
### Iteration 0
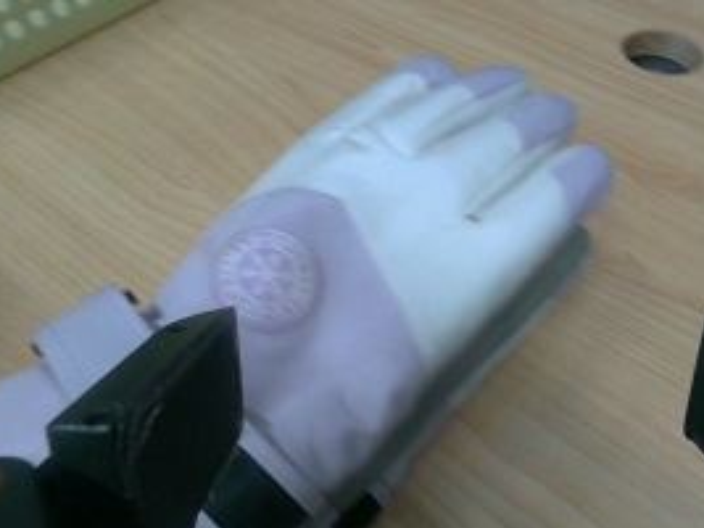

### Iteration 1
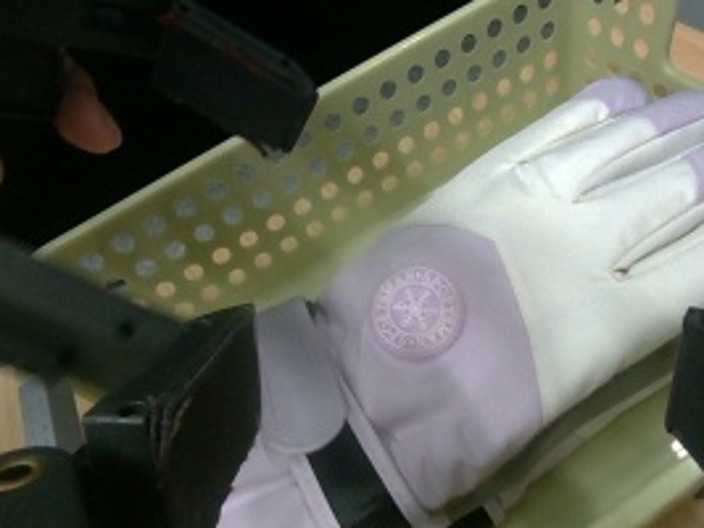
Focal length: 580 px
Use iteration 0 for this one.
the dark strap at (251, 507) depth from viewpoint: 141mm
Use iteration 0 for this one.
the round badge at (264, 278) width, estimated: 30mm
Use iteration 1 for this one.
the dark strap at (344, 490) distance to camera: 158mm
